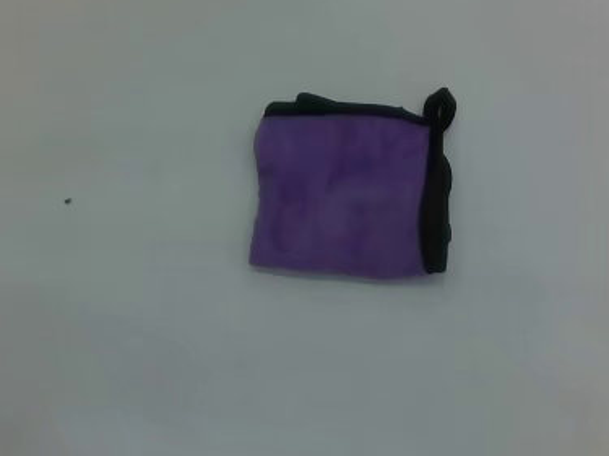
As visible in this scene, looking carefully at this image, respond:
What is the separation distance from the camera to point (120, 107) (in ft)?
2.048

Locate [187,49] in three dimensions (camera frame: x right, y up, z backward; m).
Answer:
(-0.077, 0.117, -0.653)

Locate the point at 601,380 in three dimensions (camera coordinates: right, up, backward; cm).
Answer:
(15.2, -7.9, -52.0)

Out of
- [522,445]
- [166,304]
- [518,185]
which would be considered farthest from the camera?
[518,185]

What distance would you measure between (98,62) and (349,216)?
0.207m

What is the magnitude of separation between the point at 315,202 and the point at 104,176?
131 millimetres

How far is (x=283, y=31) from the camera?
0.664 m

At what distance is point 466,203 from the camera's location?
1.917 ft

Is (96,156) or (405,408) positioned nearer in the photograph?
(405,408)

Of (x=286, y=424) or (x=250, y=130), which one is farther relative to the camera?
(x=250, y=130)

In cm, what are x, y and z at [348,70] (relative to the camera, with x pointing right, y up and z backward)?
(2.8, 10.1, -64.4)

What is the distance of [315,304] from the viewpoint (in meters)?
0.543

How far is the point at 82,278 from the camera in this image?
21.70 inches

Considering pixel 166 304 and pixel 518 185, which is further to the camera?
pixel 518 185

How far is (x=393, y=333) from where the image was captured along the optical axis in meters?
0.533

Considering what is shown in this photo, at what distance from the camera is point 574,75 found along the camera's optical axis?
25.28 inches

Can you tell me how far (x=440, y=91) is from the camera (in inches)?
24.92

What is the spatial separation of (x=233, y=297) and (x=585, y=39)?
29.4 cm

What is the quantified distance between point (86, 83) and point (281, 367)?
24.0 centimetres

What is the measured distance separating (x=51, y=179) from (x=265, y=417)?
0.669ft

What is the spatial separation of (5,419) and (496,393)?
0.254 meters

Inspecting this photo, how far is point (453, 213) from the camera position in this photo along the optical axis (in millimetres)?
580

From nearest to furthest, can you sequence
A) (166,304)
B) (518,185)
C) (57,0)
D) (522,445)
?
(522,445) < (166,304) < (518,185) < (57,0)
